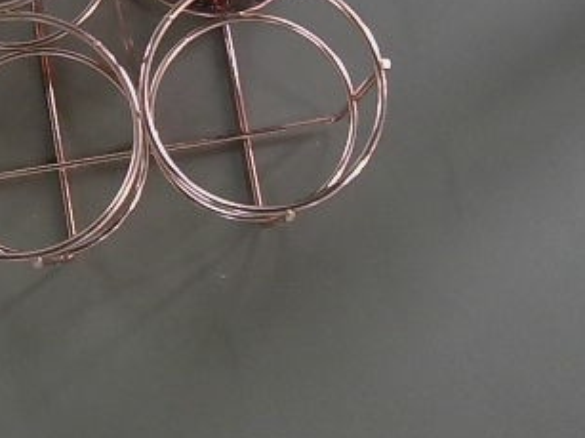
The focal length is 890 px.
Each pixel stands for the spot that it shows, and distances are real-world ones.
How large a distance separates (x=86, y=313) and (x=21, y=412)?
0.052 metres

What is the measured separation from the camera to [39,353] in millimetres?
402

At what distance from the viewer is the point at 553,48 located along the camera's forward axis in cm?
44.0

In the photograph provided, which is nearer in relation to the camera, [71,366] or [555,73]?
[71,366]

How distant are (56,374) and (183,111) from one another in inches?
5.27

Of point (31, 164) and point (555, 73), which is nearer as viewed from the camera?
point (31, 164)

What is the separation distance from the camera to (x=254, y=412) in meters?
0.413

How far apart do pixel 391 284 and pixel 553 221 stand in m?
0.084

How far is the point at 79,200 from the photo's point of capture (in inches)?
16.04

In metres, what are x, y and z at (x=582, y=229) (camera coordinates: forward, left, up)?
(0.437, -0.137, -0.004)

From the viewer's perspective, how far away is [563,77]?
1.442ft

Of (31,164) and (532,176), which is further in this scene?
(532,176)

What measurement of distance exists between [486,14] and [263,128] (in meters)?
0.124

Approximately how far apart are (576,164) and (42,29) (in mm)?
265

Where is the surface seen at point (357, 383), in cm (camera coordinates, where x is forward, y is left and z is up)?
(42.0, -2.9, -7.5)

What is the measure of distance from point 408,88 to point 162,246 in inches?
5.52

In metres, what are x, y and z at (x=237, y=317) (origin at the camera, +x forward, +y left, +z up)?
(0.414, 0.026, -0.045)

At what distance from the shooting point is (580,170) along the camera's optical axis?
1.438 feet

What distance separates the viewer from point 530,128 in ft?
1.432

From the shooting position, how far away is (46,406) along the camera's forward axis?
1.317 ft

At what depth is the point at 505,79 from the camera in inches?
17.17
